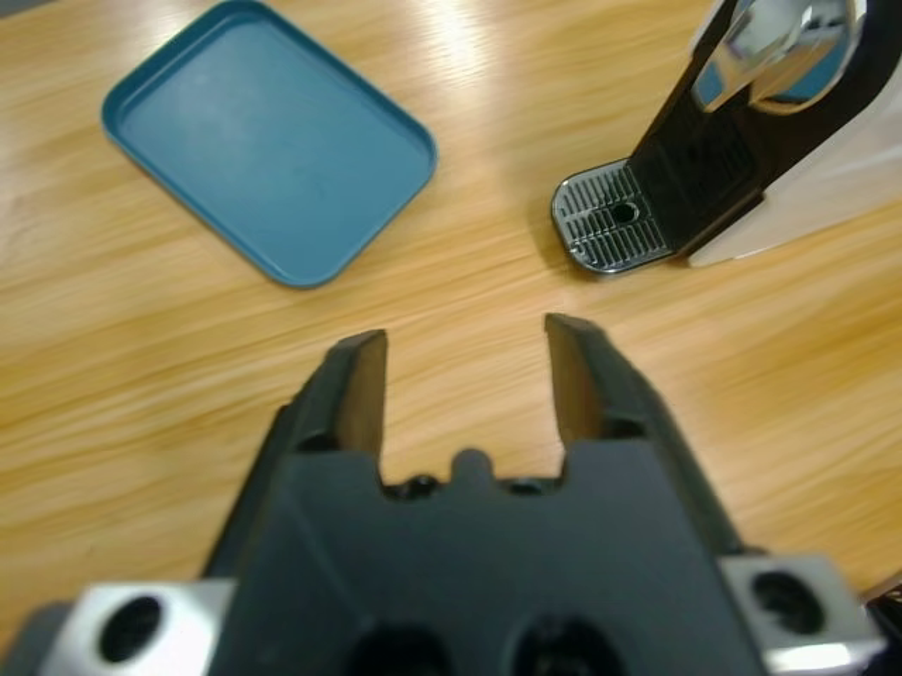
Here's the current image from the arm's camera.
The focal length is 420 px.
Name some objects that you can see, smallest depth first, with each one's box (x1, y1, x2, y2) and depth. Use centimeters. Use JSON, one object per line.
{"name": "coffee machine", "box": [552, 0, 902, 273], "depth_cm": 19.6}
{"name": "blue tray", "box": [101, 0, 437, 287], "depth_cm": 33.0}

